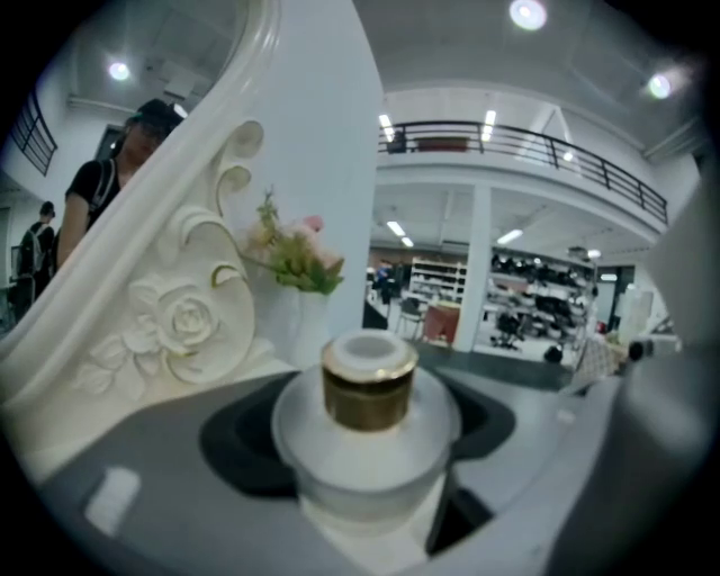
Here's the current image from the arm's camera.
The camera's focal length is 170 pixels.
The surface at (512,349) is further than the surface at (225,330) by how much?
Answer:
~158.4 cm
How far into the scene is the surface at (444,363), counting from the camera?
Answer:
~170.4 cm
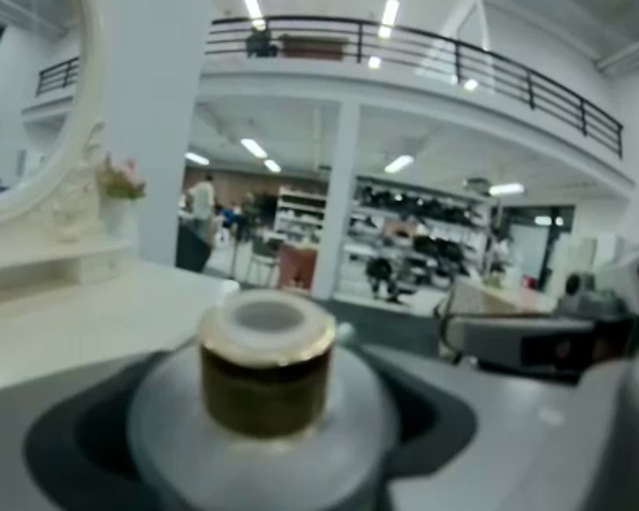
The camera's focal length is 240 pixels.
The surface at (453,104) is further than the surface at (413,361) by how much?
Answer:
~207.9 cm
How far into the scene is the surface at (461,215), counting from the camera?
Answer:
~263.6 cm
